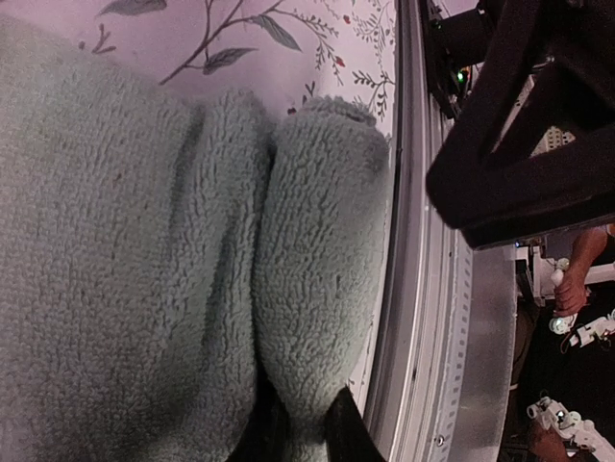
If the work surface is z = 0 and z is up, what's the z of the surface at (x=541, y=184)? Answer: 8.7 cm
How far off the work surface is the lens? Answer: 8.8 cm
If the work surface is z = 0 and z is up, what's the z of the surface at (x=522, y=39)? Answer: 9.2 cm
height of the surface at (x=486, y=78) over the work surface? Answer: 8.0 cm
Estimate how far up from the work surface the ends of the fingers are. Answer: 1.9 cm
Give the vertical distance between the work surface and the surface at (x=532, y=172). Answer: 8.6 cm
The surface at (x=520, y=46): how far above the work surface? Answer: 9.1 cm
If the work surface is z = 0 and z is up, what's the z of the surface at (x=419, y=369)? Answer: 0.0 cm
